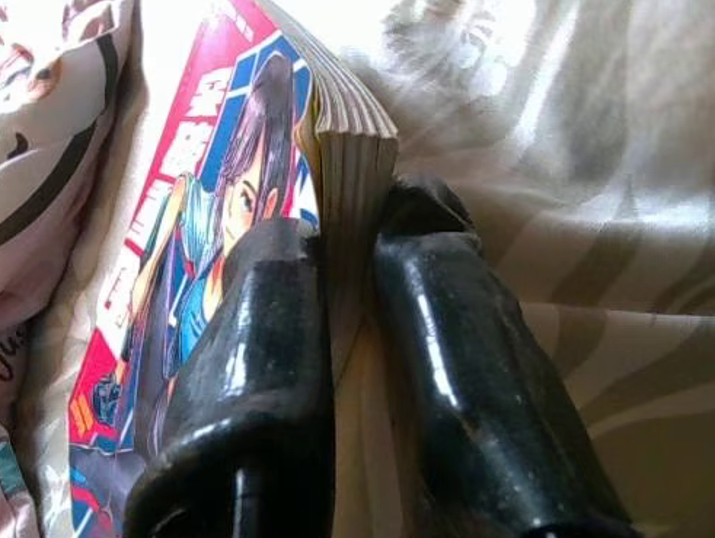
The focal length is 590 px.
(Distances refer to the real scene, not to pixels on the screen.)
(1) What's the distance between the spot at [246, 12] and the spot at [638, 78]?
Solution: roughly 4.3 inches
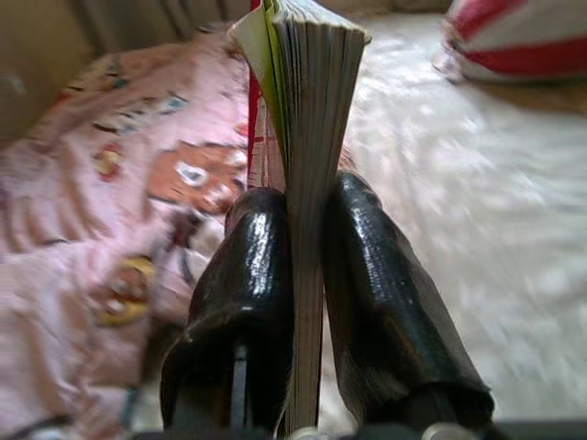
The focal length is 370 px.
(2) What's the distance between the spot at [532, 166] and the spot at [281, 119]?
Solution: roughly 22.1 inches
